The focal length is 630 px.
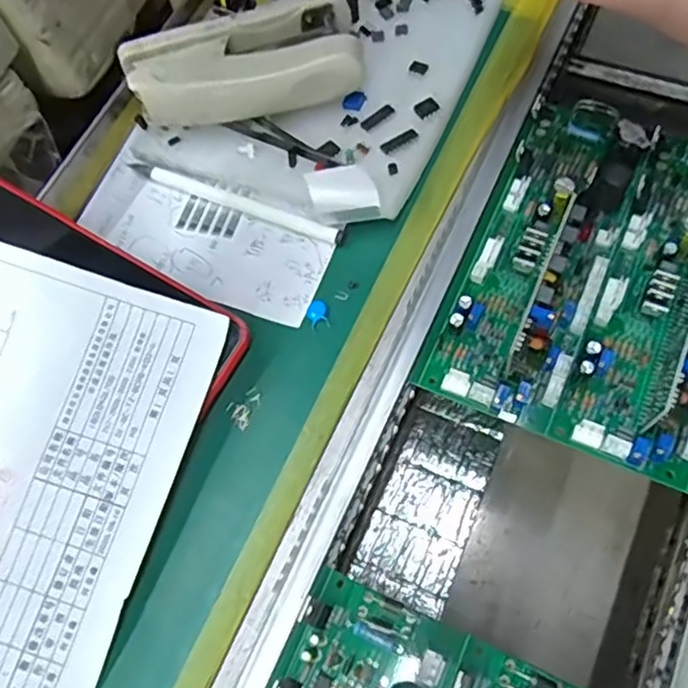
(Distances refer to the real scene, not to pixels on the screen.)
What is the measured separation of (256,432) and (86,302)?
0.10 m

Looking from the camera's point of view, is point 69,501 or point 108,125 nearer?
point 69,501

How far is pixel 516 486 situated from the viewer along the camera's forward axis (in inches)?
14.98

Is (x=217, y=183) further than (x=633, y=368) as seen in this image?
Yes

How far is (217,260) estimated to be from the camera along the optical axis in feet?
1.06

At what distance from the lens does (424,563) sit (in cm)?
35.5

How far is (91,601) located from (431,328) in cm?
18.8

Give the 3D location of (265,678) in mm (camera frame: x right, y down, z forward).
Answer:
(-31, 132, 247)

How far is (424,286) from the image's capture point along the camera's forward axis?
0.30 metres

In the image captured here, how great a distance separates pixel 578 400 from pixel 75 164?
0.912ft

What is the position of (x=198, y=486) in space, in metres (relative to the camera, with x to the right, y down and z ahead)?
(-0.063, 0.061, 0.273)

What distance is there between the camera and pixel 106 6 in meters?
0.42

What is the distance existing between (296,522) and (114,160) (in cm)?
22.2

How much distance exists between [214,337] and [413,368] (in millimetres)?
93

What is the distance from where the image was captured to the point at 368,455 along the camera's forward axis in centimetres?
28.4

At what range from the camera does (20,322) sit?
0.916ft

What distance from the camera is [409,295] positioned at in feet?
0.96

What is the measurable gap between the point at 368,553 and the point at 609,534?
0.457 ft

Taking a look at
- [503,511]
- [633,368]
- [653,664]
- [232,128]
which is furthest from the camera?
[503,511]

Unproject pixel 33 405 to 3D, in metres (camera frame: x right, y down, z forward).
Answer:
(-0.134, 0.027, 0.273)

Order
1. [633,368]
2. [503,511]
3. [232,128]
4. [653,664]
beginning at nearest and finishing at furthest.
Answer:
1. [653,664]
2. [633,368]
3. [232,128]
4. [503,511]

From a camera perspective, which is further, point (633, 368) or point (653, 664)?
point (633, 368)

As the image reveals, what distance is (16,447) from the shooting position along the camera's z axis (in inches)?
10.61
